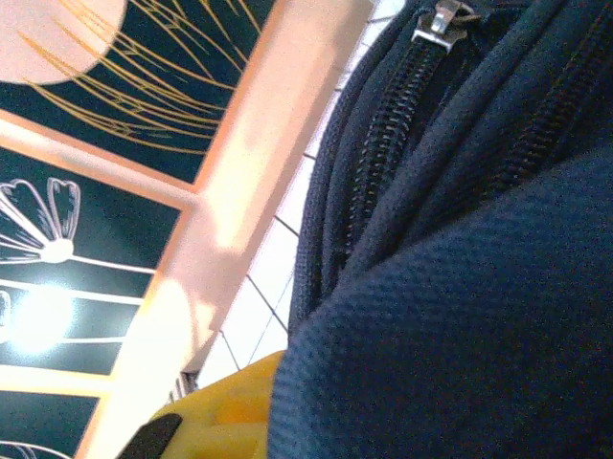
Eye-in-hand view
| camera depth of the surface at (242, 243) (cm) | 63.9 |
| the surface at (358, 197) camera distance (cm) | 9.1 |
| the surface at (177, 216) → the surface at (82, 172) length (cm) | 13.9 |
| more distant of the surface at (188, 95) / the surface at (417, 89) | surface at (188, 95) |
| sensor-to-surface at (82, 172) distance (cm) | 50.3 |
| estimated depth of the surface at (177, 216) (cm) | 57.8 |
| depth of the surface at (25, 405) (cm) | 57.6 |
